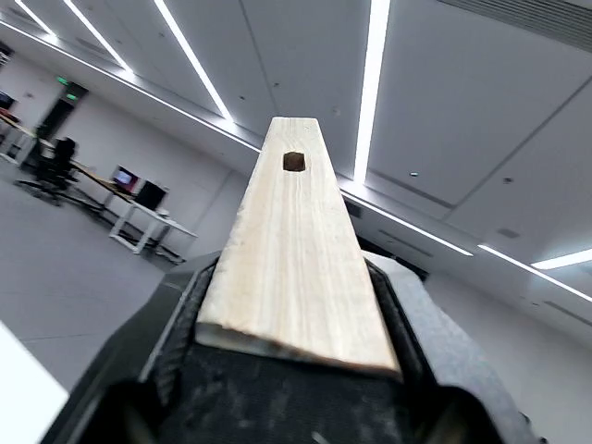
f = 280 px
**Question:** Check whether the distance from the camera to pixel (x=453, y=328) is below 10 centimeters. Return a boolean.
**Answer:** True

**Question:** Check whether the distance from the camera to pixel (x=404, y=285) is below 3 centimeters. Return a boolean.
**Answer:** False

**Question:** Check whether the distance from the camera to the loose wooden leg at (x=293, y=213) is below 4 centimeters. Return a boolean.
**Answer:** False

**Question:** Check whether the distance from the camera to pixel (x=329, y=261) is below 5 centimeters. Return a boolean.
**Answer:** False

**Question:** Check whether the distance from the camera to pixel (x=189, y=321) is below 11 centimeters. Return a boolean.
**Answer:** True

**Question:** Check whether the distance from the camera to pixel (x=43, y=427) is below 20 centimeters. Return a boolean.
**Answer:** False

